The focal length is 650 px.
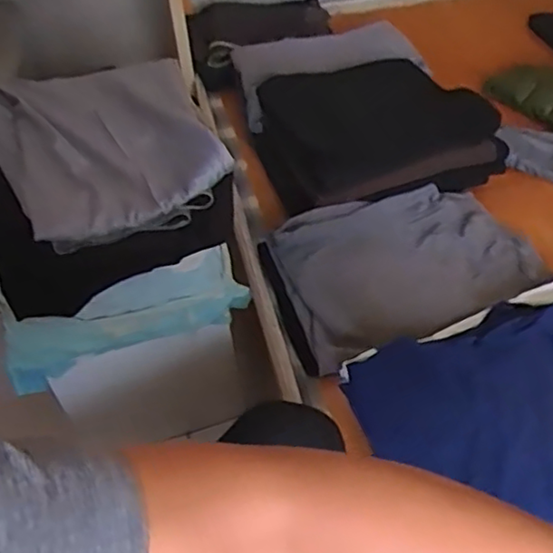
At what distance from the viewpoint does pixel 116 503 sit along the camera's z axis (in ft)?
0.89

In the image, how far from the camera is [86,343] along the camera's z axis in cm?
91.0

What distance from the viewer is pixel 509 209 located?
112.7 centimetres

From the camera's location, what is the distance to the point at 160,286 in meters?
0.89

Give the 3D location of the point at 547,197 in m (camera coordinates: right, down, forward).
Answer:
(0.463, -0.136, 1.111)

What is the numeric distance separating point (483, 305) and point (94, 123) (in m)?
0.58

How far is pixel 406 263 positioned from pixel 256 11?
76.5 cm

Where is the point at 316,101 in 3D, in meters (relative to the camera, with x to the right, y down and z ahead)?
(0.071, -0.305, 1.136)

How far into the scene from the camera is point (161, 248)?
1049mm

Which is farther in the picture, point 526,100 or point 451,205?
point 526,100

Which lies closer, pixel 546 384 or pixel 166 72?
pixel 546 384

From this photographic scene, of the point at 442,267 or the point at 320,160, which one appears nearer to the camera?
the point at 442,267

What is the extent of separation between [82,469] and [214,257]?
63.7 centimetres

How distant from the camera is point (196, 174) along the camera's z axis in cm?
75.2

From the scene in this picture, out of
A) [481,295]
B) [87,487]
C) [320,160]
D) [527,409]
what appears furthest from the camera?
[320,160]

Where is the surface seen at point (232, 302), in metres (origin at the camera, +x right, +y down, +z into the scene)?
(-0.066, 0.039, 0.972)

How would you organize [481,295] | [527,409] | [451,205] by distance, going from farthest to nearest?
[451,205] > [481,295] > [527,409]

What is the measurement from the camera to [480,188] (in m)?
1.13

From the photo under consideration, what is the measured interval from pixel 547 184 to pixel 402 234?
31.8 centimetres

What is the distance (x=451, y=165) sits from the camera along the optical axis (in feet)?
3.39

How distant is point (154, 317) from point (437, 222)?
1.495 feet

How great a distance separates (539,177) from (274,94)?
483 millimetres

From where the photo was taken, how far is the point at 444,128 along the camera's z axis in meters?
1.19
